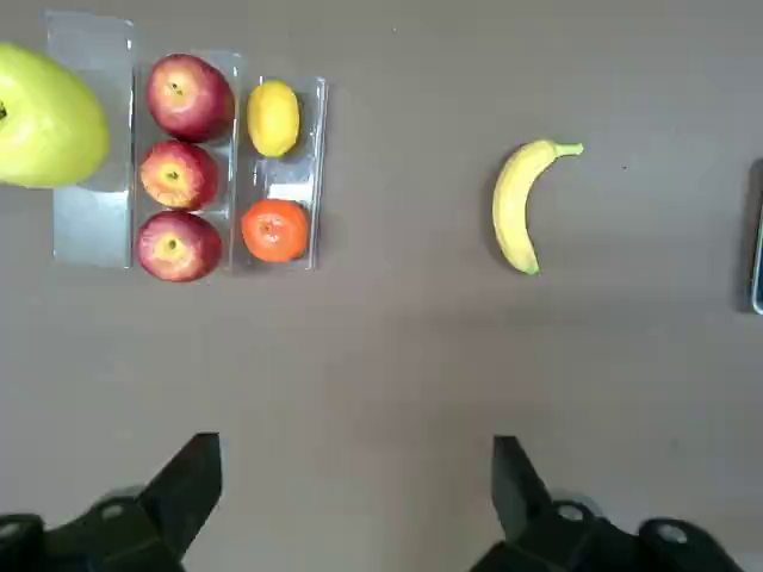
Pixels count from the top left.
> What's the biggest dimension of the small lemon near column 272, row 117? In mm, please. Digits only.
84
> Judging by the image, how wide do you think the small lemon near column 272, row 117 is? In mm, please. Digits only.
58
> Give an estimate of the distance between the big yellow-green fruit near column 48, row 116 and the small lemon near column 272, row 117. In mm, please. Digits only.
211
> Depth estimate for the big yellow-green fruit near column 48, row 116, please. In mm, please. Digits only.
369
